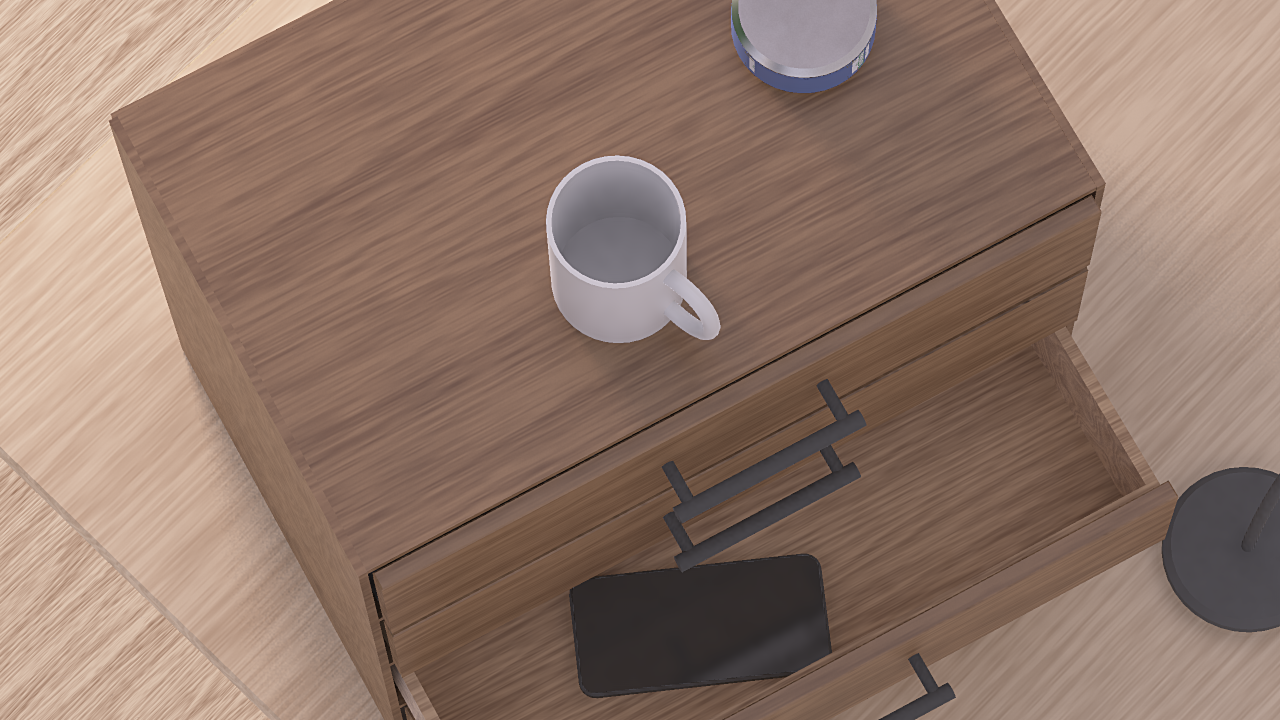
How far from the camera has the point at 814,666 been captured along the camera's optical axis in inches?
125.88

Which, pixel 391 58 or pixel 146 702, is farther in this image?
pixel 146 702

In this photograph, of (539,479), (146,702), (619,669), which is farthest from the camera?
(146,702)

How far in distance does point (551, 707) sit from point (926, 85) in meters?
0.497

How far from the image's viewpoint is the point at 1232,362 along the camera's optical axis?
3.461 meters

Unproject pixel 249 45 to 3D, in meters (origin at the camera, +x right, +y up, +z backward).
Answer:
(-0.230, 0.185, -3.058)

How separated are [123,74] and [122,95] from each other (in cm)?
1.9

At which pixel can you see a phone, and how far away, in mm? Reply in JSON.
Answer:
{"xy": [699, 625], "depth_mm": 3280}

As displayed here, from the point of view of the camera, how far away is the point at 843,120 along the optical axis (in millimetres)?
3040

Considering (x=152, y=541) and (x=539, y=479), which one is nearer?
(x=539, y=479)

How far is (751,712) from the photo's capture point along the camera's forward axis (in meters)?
3.170

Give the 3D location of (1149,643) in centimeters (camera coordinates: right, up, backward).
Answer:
(33.4, -18.6, -340.4)

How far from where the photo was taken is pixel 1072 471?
130.55 inches

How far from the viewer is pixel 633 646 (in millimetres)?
3277

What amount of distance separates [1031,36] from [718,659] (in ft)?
1.737

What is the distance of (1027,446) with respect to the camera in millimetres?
3321

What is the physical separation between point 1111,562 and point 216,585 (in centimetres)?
59.4

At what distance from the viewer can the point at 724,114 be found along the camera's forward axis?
9.981 ft
